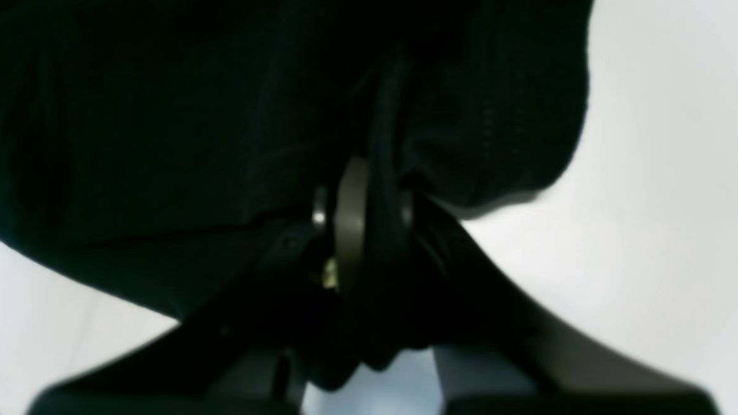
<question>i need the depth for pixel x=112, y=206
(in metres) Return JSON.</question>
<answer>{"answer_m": 0.158}</answer>
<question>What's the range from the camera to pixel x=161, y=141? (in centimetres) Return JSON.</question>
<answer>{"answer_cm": 16.2}</answer>
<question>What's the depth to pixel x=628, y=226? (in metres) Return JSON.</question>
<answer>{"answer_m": 0.127}</answer>
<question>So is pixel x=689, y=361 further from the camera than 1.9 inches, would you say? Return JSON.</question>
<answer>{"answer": true}</answer>
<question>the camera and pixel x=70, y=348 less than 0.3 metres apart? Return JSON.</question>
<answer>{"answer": true}</answer>
